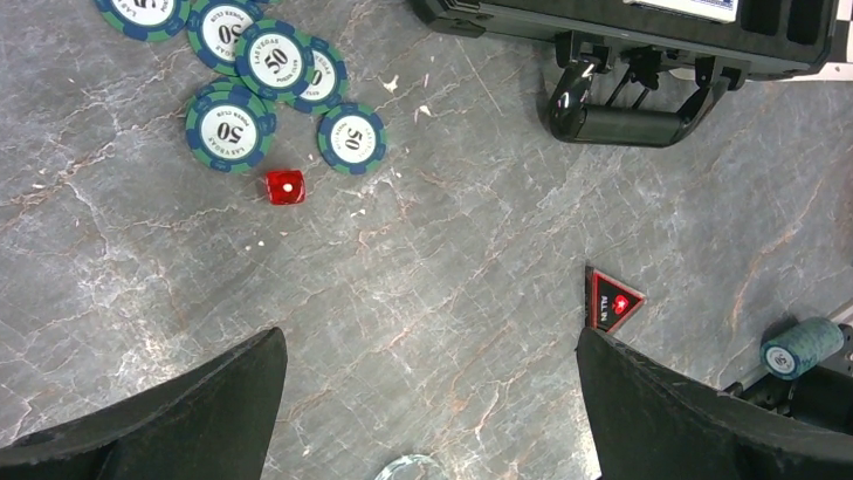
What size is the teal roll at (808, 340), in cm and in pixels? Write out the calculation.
Real size ≈ 7.9 cm
Opposite edges: (765, 368), (836, 323)
Size in pixels = √((836 - 765)² + (368 - 323)²) = 84 px
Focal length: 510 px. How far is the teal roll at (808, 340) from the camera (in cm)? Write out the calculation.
Depth = focal length × real size / size in pixels = 510 × 7.9 / 84 = 48.0 cm
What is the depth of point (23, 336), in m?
0.241
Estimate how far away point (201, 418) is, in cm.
9.5
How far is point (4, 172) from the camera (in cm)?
22.6
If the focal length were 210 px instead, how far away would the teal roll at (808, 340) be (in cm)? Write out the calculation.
Depth = focal length × real size / size in pixels = 210 × 7.9 / 84 = 19.8 cm
